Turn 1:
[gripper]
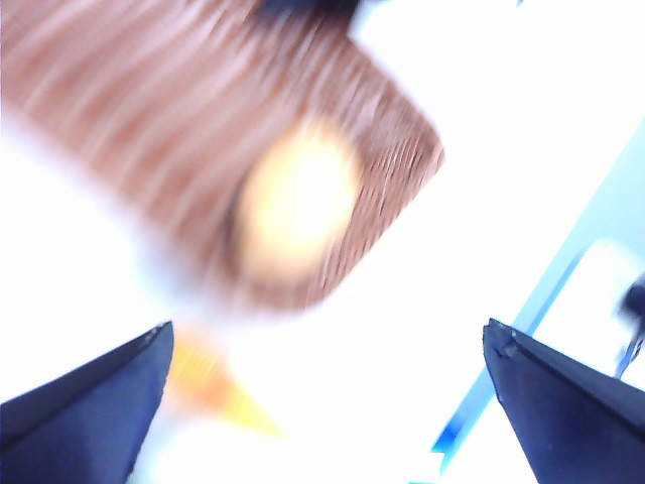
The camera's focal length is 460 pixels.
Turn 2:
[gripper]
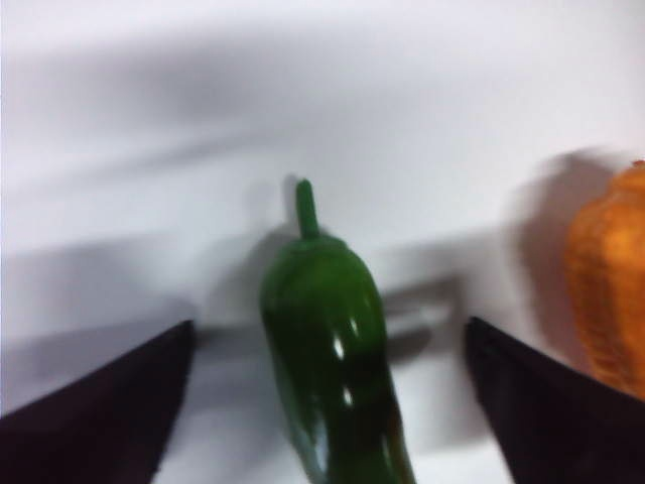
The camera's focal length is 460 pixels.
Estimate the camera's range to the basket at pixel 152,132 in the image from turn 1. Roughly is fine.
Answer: 305 mm.
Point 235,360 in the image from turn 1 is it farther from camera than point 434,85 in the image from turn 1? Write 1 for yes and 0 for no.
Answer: 0
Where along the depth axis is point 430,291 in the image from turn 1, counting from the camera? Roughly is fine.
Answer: 385 mm.
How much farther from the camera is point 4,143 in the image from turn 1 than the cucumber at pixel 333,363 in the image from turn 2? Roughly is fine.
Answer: 183 mm.
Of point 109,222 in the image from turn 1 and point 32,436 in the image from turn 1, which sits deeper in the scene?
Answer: Point 109,222 in the image from turn 1.
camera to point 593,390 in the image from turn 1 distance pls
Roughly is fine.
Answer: 82 mm.
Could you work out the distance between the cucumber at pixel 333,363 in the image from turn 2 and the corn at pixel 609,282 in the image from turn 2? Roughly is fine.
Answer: 71 mm.
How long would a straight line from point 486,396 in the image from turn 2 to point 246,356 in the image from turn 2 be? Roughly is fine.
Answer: 70 mm.
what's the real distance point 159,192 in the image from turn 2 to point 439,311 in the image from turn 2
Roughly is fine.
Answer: 97 mm.
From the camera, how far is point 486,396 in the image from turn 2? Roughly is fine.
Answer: 119 mm.
